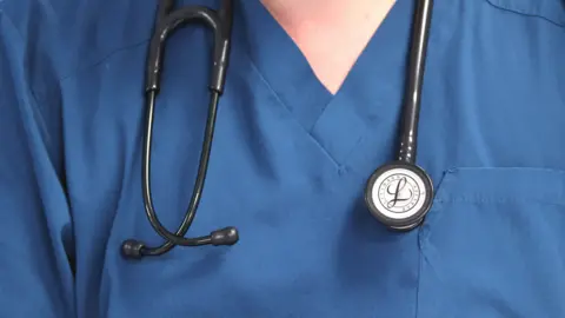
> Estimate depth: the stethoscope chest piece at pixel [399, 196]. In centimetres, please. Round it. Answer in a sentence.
The camera sees the stethoscope chest piece at pixel [399, 196] at a depth of 74cm.
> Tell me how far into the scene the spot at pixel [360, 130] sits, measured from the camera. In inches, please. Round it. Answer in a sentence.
The distance between the lens and the spot at pixel [360, 130] is 31in.
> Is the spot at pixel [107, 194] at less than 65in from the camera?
yes
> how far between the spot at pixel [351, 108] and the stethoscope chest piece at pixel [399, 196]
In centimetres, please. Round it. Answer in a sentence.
The straight-line distance between the spot at pixel [351, 108] and the stethoscope chest piece at pixel [399, 196] is 8cm.
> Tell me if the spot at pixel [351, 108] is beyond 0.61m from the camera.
yes
